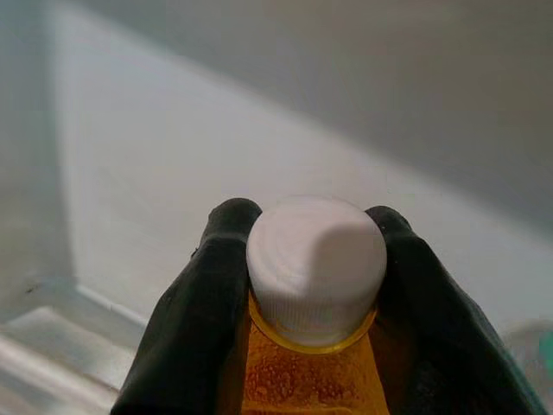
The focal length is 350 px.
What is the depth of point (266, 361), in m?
0.080
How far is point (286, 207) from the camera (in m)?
0.077
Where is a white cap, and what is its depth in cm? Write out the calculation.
Location: (317, 250)
Opposite edges: (316, 196), (316, 347)
Apparent span = 347 - 196 = 151 px
True span: about 3.2 cm
Distance from the camera = focal length * true span / apparent span = 350 * 3.2 / 151 = 7.4 cm
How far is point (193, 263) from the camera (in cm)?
6.8
